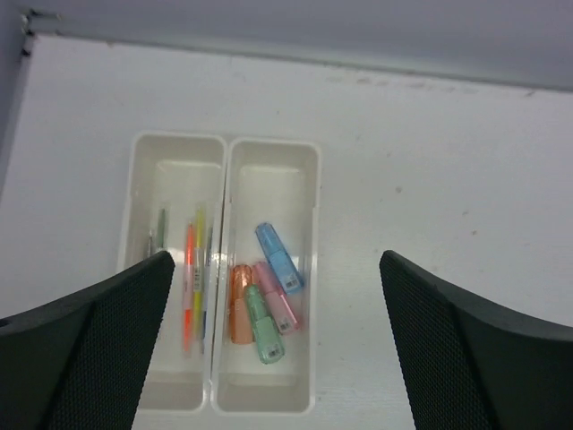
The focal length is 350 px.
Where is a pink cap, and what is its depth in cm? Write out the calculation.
Position in the image: (269, 284)
Edges: (258, 262), (271, 291)
Apparent size = √((271 − 258)² + (291 − 262)²) = 32 px
Actual size ≈ 3.5 cm
Depth = focal length × actual size ÷ apparent size = 350 × 3.5 ÷ 32 = 38.3 cm
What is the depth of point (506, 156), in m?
0.46
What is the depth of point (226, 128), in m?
0.43
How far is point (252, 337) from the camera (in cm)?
37.9
